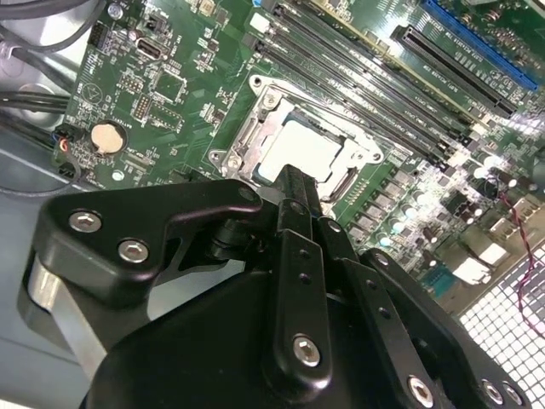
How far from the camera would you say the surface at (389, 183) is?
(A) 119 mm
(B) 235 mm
B
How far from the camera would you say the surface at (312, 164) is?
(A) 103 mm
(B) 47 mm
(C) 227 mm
C
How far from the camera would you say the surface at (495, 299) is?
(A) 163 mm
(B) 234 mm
B
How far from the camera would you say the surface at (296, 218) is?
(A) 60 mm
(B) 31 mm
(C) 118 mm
C
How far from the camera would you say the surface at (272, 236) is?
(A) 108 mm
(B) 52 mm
A
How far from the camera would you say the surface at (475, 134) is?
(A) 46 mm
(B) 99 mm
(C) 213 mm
C
